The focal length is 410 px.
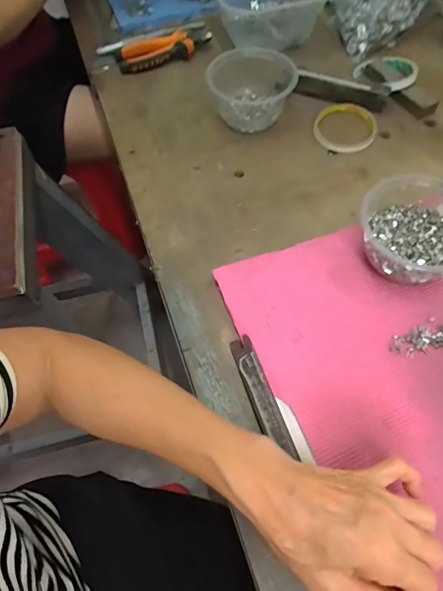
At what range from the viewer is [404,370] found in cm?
38.1

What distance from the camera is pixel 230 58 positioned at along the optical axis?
539mm

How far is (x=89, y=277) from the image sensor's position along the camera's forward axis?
1.052 m

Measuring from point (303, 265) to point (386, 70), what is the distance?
1.183 feet

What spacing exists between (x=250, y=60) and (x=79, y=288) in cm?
73.5

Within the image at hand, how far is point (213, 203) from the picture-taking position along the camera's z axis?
49.9 cm

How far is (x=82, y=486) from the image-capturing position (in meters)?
0.515

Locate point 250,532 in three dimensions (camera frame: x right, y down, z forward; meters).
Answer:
(0.024, 0.191, 0.332)

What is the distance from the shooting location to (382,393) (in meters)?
0.373

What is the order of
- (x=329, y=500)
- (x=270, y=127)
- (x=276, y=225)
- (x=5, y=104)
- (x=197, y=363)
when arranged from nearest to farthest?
(x=329, y=500) → (x=197, y=363) → (x=276, y=225) → (x=270, y=127) → (x=5, y=104)

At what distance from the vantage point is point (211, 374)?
15.58 inches

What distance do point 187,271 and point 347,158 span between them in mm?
259

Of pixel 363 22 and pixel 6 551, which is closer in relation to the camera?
pixel 6 551

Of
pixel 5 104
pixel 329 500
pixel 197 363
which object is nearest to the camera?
pixel 329 500

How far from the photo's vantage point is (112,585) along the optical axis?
476mm

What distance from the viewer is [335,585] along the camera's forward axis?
25.4 centimetres

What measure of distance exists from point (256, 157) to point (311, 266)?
18.6 cm

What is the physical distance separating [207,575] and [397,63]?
2.426 feet

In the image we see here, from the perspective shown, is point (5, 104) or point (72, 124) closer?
point (5, 104)

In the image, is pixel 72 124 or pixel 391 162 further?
pixel 72 124

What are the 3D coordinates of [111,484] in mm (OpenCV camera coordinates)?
(-141, 244, 531)

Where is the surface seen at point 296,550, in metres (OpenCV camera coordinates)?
(0.046, 0.157, 0.253)

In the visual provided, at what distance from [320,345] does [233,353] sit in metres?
0.085
